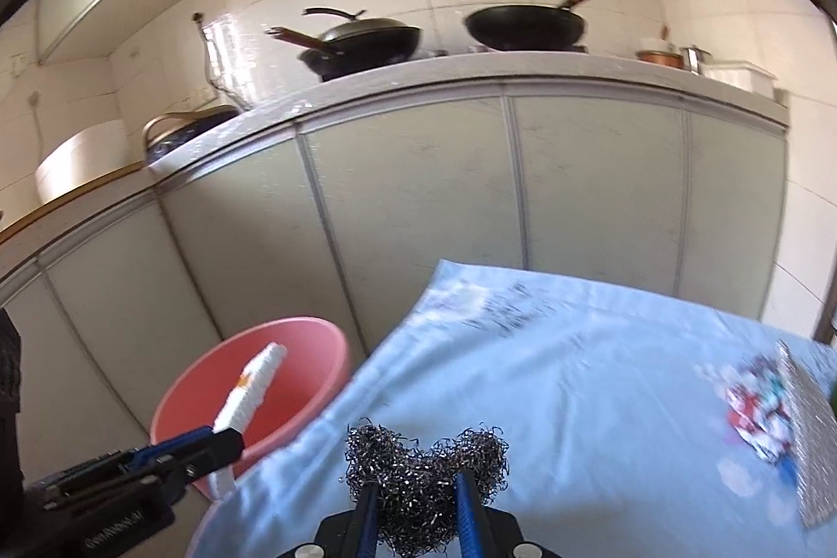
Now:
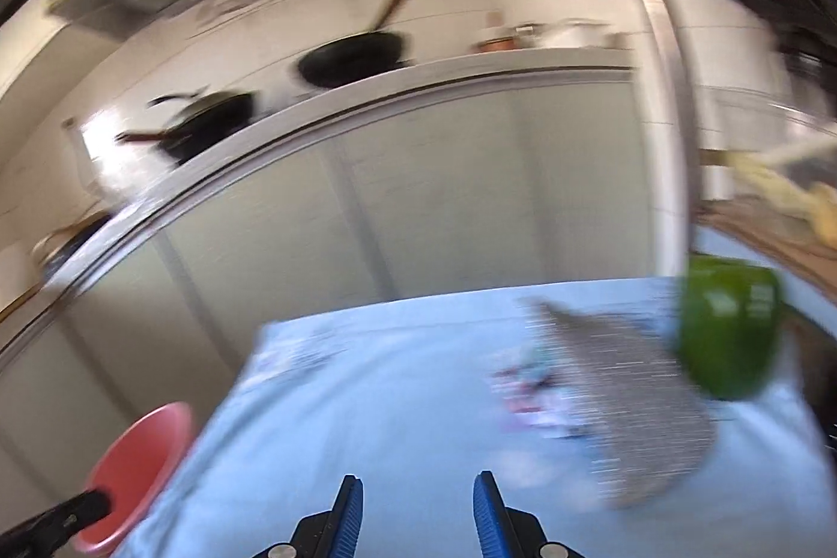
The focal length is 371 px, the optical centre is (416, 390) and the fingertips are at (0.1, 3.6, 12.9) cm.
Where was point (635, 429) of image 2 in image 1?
[820, 468]
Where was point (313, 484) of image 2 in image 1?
[541, 449]
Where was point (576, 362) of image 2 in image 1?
[797, 401]
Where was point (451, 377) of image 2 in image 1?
[672, 377]
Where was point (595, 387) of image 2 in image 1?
[808, 426]
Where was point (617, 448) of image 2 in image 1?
[811, 479]
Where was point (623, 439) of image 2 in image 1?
[814, 474]
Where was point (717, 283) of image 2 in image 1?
out of view
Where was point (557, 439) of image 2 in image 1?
[760, 461]
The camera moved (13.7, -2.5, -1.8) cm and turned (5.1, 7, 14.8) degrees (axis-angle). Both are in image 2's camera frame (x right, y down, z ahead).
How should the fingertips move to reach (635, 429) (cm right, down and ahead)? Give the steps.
Same point in image 1: (820, 468)
Lens distortion: too large to triangulate
Depth by eye ≈ 17.1 cm
Right of the camera ≈ 11.6 cm
Down from the camera ≈ 2.1 cm
Offset = (right, down, depth) - fingertips = (11.6, 2.1, 17.1) - (0.1, 3.6, 12.9) = (11.5, -1.5, 4.2) cm
Would the fingertips close on that exact spot? no
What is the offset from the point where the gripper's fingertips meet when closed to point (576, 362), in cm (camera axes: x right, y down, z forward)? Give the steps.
Same point in image 1: (797, 401)
Lens distortion: too large to triangulate
Depth by eye ≈ 18.4 cm
Right of the camera ≈ 8.5 cm
Down from the camera ≈ -1.5 cm
Offset = (right, down, depth) - fingertips = (8.5, -1.5, 18.4) - (0.1, 3.6, 12.9) = (8.4, -5.1, 5.5) cm
Would the fingertips close on that exact spot? no
